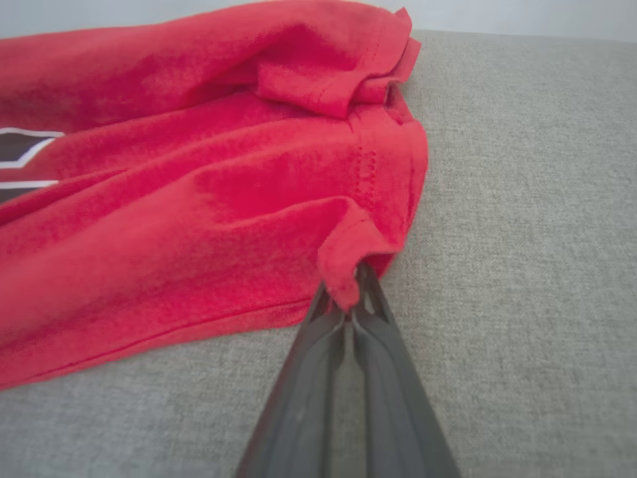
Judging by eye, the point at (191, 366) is 0.101 m from the camera.
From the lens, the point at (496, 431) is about 0.077 m away.
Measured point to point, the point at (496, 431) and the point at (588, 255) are 0.072 m apart.
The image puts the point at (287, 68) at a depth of 0.157 m.
